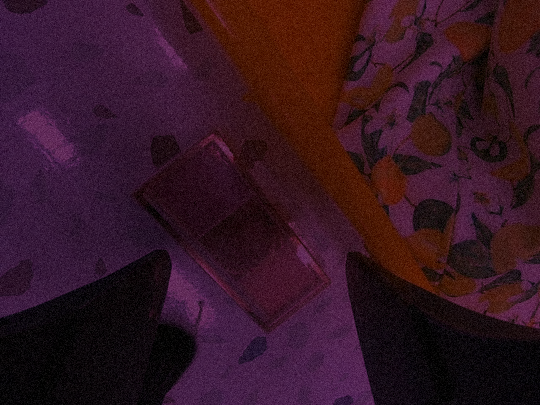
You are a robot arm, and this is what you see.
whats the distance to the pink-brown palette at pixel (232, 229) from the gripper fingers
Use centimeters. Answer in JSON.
{"estimate_cm": 2}
